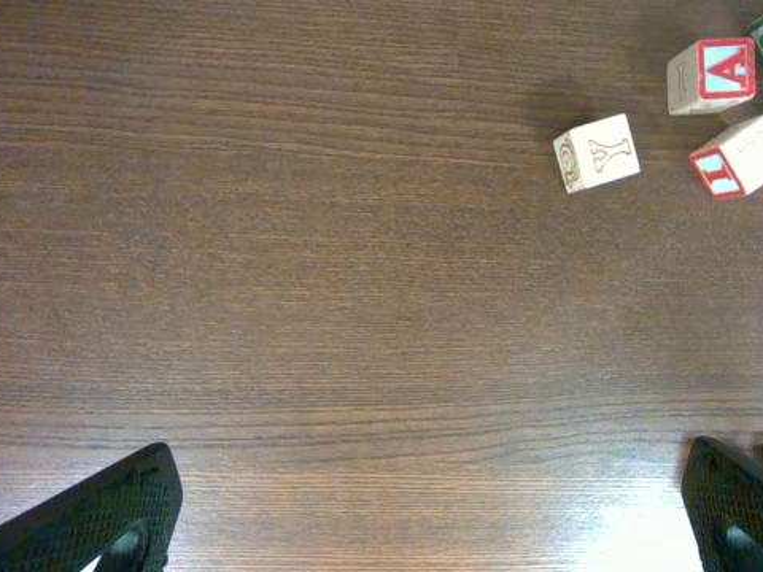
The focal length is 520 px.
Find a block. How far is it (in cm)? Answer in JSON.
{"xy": [739, 161], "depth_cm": 26.2}
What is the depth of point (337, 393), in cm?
28.8
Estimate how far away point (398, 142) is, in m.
0.281
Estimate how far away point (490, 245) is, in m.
0.288
